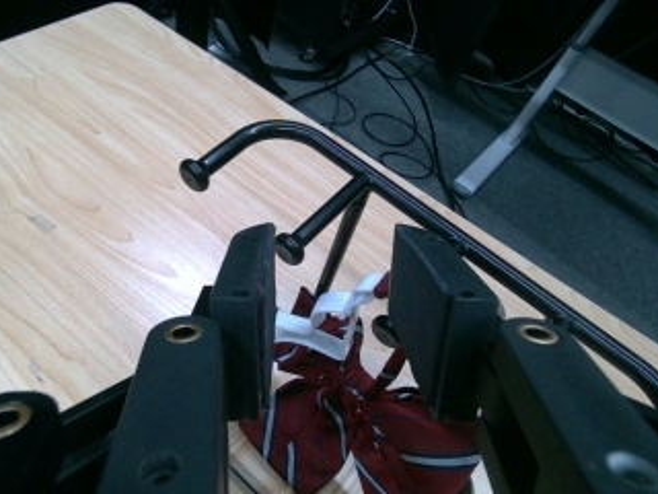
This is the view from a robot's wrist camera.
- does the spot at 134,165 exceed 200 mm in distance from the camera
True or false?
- True.
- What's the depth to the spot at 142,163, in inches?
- ~15.8 in.
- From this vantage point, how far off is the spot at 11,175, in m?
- ~0.361 m.
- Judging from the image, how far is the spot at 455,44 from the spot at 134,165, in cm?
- ~148.1 cm.
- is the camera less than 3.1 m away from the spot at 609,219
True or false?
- True.
